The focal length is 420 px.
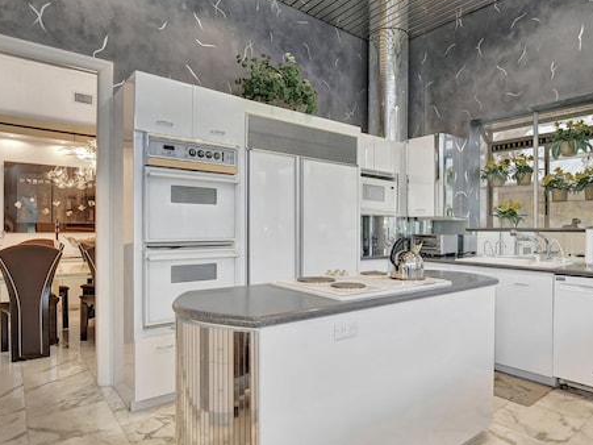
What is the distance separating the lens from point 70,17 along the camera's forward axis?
316 centimetres

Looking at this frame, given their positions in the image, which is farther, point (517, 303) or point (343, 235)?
point (343, 235)

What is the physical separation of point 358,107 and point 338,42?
732 mm

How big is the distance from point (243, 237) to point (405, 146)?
2.28 metres

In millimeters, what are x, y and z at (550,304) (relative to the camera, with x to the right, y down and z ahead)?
(1902, 615, 2983)

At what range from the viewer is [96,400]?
3005 mm

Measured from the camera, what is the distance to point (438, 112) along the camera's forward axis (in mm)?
4708

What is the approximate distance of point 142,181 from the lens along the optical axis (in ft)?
9.22

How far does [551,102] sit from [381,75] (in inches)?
66.9

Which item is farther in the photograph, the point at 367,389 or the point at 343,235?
the point at 343,235

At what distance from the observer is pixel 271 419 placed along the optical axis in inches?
54.0

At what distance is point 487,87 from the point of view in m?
4.25

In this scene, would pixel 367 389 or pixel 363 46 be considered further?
pixel 363 46

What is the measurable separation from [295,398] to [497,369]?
8.74 feet

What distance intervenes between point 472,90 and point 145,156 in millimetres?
3372

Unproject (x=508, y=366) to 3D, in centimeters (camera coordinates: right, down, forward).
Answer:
(174, 118, 327)

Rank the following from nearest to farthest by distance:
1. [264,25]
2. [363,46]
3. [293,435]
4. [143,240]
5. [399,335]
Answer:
[293,435], [399,335], [143,240], [264,25], [363,46]

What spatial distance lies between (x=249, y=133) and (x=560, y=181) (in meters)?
2.86

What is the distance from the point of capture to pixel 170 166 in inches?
113

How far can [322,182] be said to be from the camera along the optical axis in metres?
3.65

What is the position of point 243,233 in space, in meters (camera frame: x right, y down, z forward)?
(-0.39, 0.09, 3.19)

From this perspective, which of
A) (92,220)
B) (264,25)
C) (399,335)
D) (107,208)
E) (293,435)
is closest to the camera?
(293,435)

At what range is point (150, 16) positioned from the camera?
3.48m
